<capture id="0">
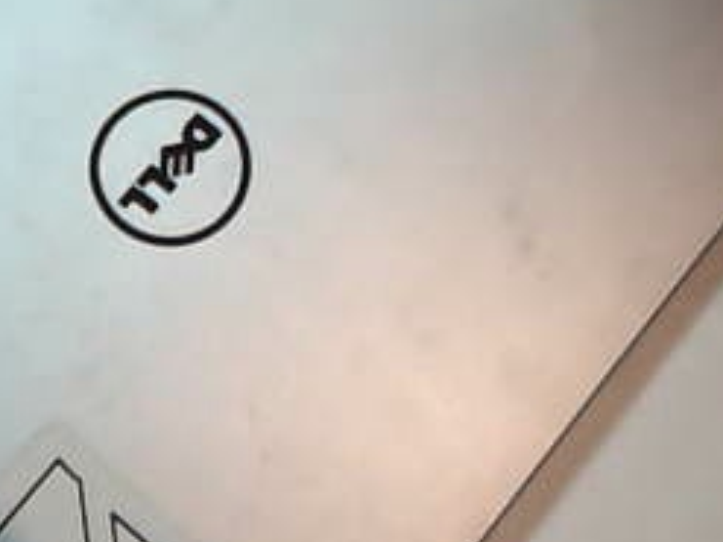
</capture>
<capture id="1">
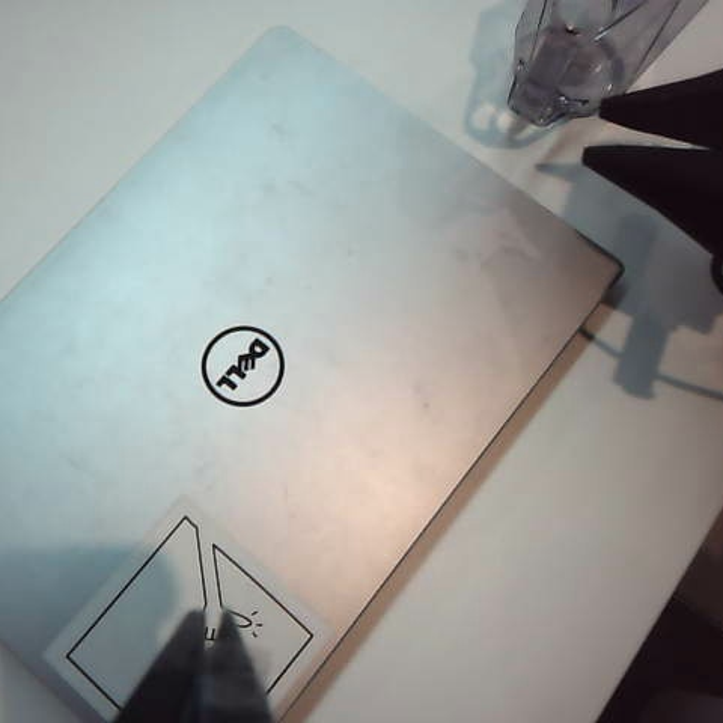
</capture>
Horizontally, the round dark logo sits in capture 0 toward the left.
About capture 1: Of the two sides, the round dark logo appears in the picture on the left.
